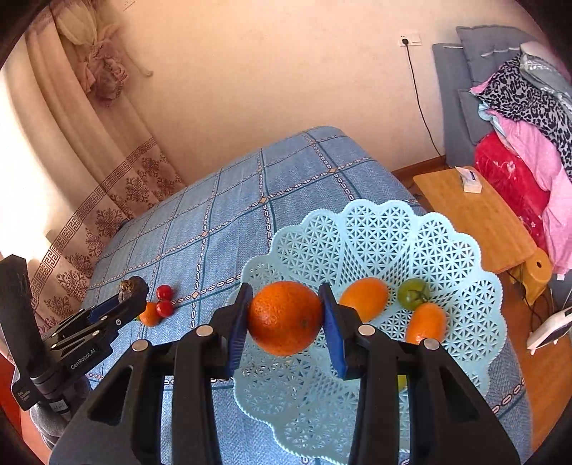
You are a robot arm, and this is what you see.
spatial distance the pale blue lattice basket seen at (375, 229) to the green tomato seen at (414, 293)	7.7 cm.
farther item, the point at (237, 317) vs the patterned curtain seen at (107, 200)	The patterned curtain seen at (107, 200).
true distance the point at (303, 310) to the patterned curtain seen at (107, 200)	89.3 cm.
